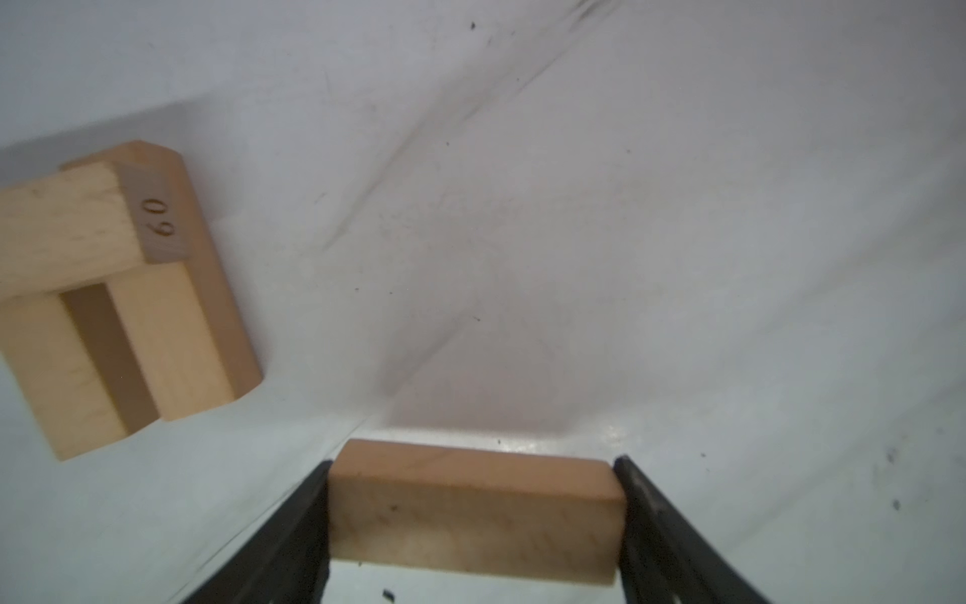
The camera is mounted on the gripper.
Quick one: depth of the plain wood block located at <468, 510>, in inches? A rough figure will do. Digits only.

3

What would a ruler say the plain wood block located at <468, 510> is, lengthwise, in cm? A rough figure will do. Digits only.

7

